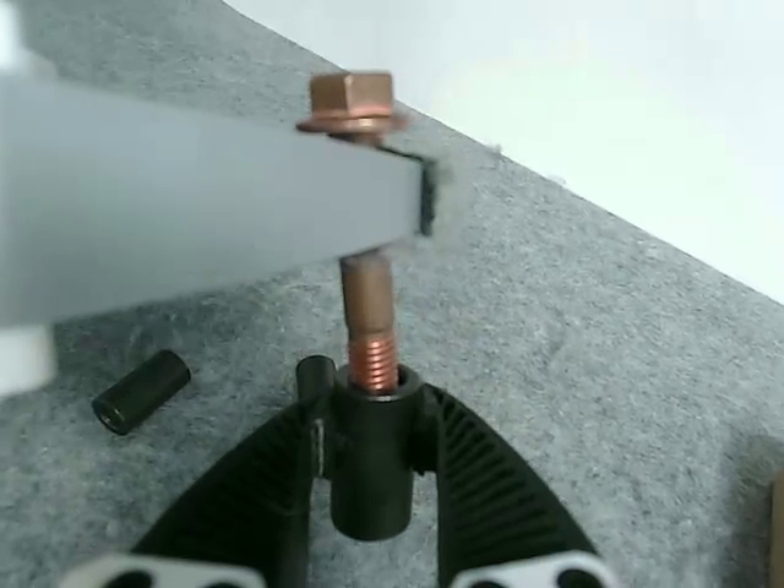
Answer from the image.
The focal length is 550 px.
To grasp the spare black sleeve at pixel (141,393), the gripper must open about 17mm.
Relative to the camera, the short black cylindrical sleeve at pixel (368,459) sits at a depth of 107mm.
